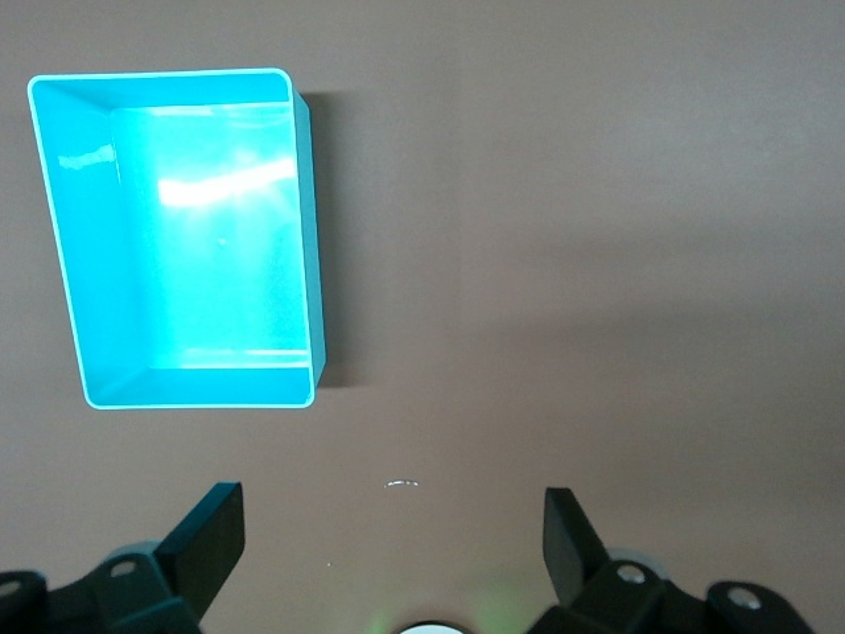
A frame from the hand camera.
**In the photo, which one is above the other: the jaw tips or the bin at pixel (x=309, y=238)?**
The bin at pixel (x=309, y=238).

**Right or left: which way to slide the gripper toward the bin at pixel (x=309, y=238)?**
Left.

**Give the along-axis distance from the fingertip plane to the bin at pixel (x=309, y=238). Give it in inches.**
15.1 in.

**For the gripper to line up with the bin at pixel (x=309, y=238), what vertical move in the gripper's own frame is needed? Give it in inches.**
Up: 4.6 in.

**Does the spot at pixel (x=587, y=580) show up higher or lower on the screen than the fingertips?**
Lower.

